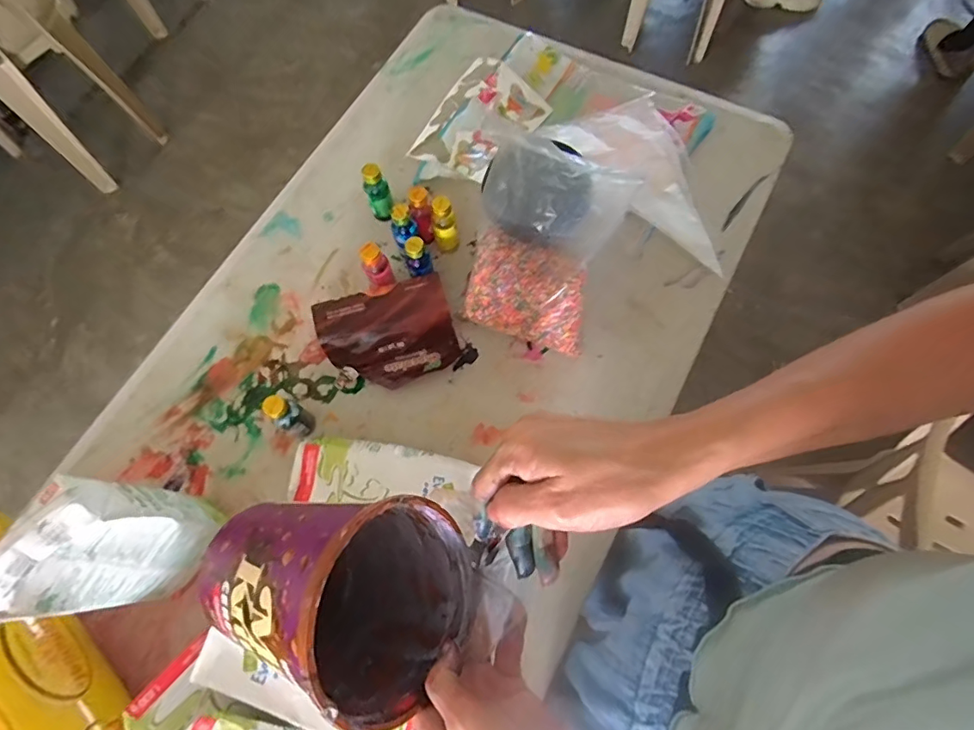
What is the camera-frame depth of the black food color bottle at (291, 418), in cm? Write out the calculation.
Edge pixels: (265, 398), (311, 433)
Physical size across the line of sight: about 6.4 cm
Size in pixels = sqrt((311 - 265)^2 + (433 - 398)^2) = 58 px
Focal length: about 520 px
Depth = focal length * physical size / size in pixels = 520 * 6.4 / 58 = 57.4 cm
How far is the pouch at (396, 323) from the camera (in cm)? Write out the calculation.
Edge pixels: (323, 350), (451, 316)
Physical size across the line of sight: about 16.1 cm
Size in pixels = sqrt((451 - 323)^2 + (350 - 316)^2) = 132 px
Depth = focal length * physical size / size in pixels = 520 * 16.1 / 132 = 63.4 cm
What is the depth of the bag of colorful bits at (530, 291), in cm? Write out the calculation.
Edge pixels: (469, 271), (581, 315)
Physical size across the line of sight: about 13.8 cm
Size in pixels = sqrt((581 - 469)^2 + (315 - 271)^2) = 120 px
Depth = focal length * physical size / size in pixels = 520 * 13.8 / 120 = 59.8 cm
